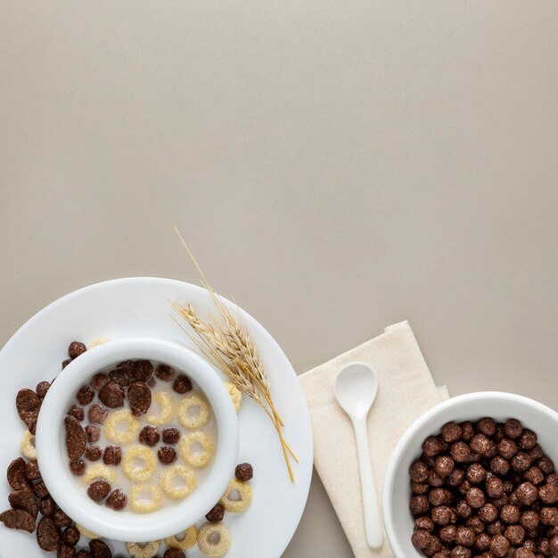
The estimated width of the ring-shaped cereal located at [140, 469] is 2 cm.
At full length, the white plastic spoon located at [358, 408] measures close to 13 cm.
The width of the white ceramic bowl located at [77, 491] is 12 cm.
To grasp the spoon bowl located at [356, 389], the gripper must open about 3 cm.
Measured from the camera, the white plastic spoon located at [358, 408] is 72 cm away.
